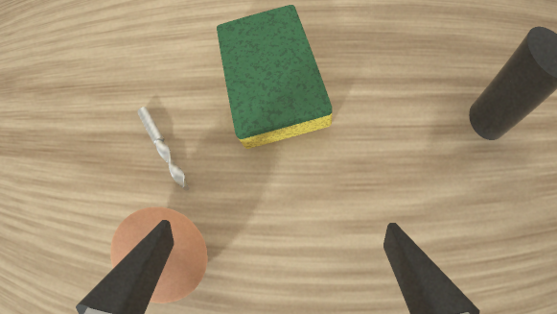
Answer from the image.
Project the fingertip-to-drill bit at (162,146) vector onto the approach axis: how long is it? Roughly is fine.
Something like 81 mm.
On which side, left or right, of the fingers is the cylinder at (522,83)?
Hmm, right.
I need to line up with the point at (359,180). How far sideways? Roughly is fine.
Maybe 50 mm right.
